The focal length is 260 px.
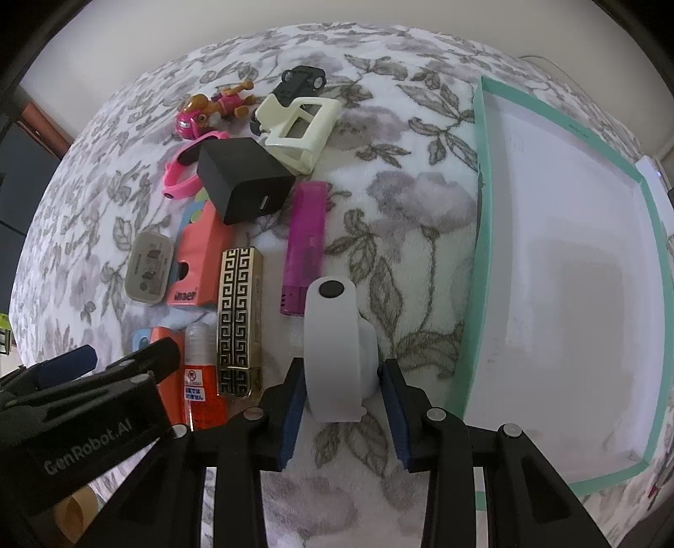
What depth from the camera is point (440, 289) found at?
13.2 centimetres

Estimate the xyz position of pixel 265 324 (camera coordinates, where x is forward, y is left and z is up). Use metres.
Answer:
(0.137, 0.041, -0.015)

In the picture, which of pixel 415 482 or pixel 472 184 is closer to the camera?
pixel 415 482

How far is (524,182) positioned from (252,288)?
0.194m

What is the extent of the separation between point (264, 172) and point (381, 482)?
0.582 feet

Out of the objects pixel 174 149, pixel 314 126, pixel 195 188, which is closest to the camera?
pixel 314 126

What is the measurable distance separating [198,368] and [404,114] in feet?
0.735

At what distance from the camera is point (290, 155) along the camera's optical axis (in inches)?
5.48

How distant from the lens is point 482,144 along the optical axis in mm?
130

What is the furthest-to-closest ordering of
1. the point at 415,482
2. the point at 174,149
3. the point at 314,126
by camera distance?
the point at 174,149
the point at 314,126
the point at 415,482

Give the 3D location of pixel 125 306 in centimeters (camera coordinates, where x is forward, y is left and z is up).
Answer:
(15.0, 16.9, -0.7)

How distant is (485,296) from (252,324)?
0.365 ft

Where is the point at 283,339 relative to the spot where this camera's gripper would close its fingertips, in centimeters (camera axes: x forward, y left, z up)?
(0.5, 3.2, 1.4)

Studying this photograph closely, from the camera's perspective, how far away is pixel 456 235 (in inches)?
5.44

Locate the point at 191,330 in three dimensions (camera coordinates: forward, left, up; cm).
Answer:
(12.7, 8.4, -1.9)

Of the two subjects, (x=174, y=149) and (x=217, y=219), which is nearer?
(x=217, y=219)

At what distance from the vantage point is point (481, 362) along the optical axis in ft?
0.391

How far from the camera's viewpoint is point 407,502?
0.107 meters

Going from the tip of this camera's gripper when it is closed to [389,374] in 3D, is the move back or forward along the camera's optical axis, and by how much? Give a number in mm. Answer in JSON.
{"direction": "back", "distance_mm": 26}

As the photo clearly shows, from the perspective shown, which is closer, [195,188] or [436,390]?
[436,390]

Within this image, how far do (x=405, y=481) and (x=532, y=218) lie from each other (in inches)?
7.04

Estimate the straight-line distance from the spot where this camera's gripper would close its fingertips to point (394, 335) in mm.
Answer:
31

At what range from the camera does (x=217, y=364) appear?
119 millimetres

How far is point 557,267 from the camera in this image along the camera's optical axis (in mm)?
124

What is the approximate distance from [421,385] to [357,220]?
9.7 centimetres

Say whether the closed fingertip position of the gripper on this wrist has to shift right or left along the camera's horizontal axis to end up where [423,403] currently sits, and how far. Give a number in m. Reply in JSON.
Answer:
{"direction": "right", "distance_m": 0.028}

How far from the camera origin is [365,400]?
0.124 meters
